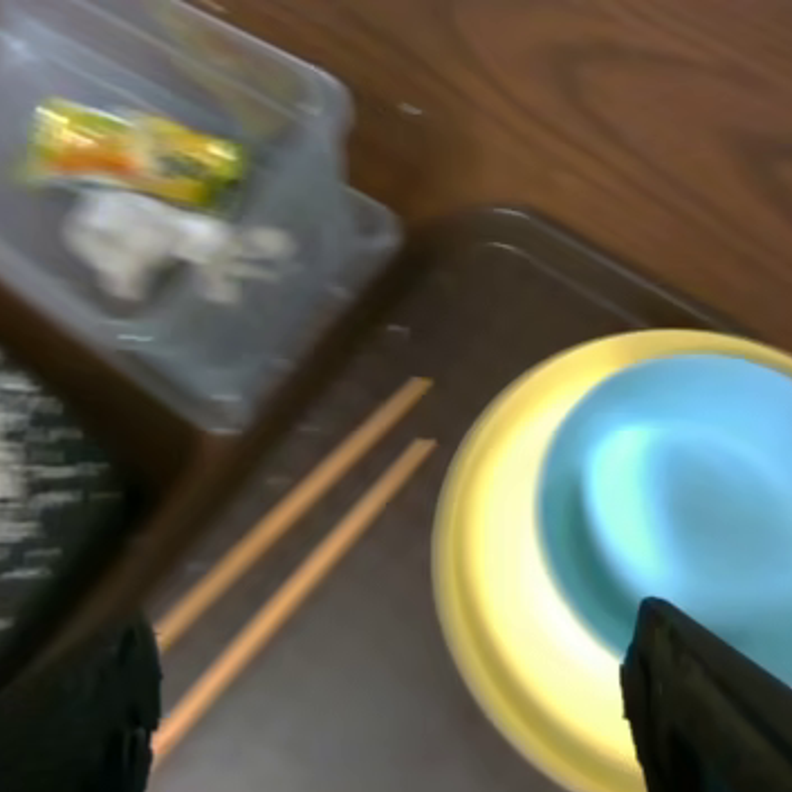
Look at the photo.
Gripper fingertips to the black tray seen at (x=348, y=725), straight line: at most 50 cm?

Yes.

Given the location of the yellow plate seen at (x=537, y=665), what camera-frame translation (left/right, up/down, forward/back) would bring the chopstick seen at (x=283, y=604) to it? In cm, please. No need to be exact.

10 right / 2 down / 2 back

